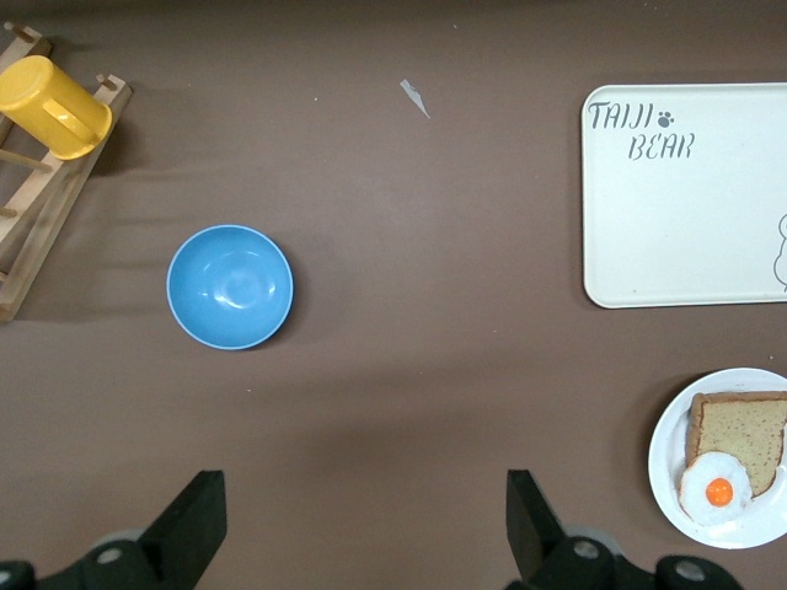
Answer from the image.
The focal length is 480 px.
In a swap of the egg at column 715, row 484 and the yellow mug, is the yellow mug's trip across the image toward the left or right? right
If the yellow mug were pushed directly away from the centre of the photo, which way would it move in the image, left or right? left
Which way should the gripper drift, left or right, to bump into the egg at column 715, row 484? right
